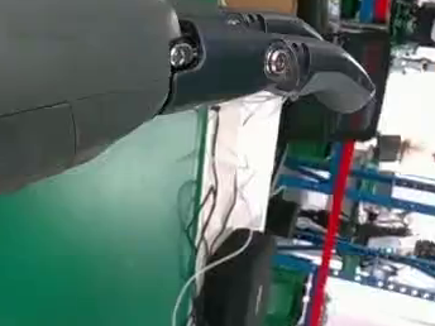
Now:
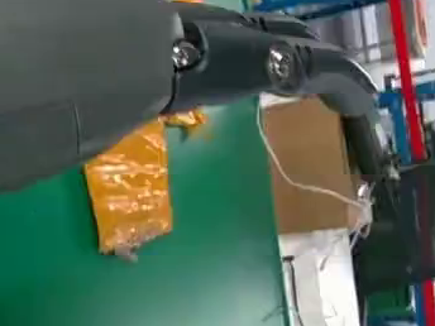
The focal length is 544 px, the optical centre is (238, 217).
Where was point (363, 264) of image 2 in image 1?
[294, 113]
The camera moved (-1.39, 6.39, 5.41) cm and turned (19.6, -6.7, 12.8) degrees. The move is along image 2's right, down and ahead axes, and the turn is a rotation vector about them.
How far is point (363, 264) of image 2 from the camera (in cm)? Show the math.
Same point in image 1: (294, 113)
Lens distortion: small
Corrected for the turn = (294, 113) rotated by (-19.6, 6.7, -12.8) degrees = (355, 282)
Shift in y = 282 - 264 = 18 px
Pixels from centre = 282 - 217 = 65 px
Depth = (focal length · move down - pixels from centre · move ahead) / shift = (544 · 6.39 - 65 · 5.41) / 18 = (3476.16 - 351.65) / 18 = 3124.51 / 18 = 173.6 cm
